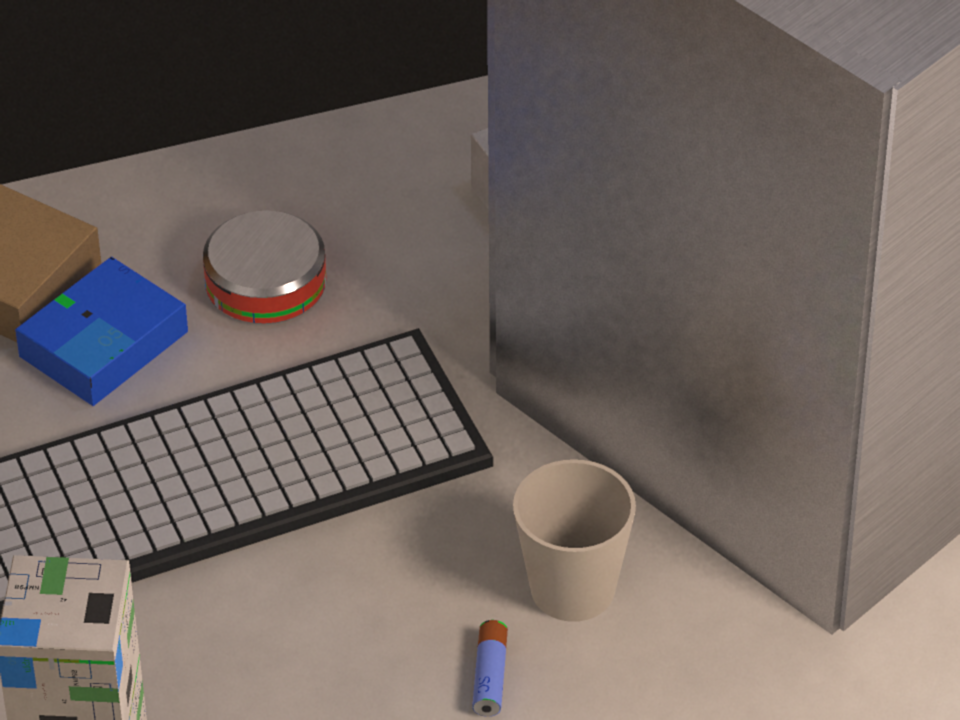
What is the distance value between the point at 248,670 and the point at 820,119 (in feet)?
1.801

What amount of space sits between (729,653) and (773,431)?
0.527ft

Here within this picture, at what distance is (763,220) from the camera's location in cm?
224.7

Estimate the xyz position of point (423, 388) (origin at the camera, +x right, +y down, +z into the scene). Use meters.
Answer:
(-0.038, 0.019, 2.568)

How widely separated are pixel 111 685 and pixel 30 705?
2.13 inches

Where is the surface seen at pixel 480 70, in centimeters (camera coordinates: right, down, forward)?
(0.0, -25.1, 329.4)

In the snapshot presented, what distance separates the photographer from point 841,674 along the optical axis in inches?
95.19

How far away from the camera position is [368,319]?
263.7cm

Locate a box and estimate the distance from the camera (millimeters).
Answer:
[102, 330], 2591 millimeters

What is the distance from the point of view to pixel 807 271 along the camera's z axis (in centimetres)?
224.3

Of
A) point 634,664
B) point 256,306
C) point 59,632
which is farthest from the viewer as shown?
point 256,306

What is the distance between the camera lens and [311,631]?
2.445 meters

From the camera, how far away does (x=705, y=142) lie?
2.248 m

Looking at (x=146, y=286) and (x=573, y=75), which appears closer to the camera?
(x=573, y=75)

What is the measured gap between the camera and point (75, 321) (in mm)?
2597

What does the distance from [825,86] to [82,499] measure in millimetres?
636

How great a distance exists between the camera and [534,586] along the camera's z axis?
8.004 ft

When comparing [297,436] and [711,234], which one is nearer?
[711,234]

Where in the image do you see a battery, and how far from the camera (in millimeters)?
[490,668], 2400 millimeters
